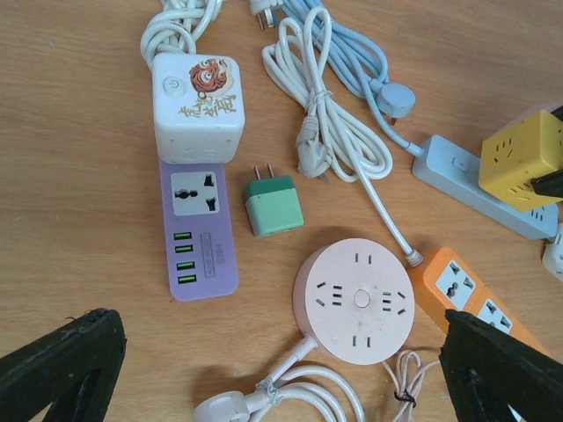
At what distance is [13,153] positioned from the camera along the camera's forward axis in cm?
25.8

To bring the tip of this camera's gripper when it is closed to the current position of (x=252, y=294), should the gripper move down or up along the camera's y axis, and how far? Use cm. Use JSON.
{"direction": "down", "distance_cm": 3.6}

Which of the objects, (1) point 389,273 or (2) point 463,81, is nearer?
(1) point 389,273

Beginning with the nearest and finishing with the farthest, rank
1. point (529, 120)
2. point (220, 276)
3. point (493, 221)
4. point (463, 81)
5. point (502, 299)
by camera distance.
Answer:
1. point (220, 276)
2. point (529, 120)
3. point (502, 299)
4. point (493, 221)
5. point (463, 81)

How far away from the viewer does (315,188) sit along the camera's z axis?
0.327 metres

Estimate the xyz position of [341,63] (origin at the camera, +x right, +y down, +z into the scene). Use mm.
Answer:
(65, -151, 357)

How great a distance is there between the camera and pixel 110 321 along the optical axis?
8.8 centimetres

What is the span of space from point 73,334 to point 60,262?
0.672 ft

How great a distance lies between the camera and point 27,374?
0.062m

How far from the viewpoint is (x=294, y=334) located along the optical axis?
0.929ft

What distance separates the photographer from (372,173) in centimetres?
33.0

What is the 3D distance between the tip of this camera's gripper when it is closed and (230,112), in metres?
0.159

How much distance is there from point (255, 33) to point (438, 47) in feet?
0.797

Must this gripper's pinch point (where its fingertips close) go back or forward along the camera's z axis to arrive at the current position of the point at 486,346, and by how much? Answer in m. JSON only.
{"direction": "back", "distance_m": 0.022}

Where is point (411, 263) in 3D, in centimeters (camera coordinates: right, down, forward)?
(12.5, 5.2, 32.3)

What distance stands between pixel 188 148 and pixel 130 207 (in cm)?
8.0

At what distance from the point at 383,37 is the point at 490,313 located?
0.325 m

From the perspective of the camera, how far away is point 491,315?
30.9 centimetres

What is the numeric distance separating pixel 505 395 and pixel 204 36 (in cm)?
35.9

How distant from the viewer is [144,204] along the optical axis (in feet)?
0.906

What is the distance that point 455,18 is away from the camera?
18.24 inches

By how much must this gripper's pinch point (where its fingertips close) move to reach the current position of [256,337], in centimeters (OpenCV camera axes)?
(-1.8, 6.9, 17.8)

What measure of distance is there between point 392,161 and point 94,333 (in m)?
0.310

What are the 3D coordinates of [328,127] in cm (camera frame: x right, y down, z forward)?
(4.7, -7.6, 32.5)

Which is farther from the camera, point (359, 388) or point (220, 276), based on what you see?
point (359, 388)

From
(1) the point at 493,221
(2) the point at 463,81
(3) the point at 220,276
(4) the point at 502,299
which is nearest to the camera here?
(3) the point at 220,276
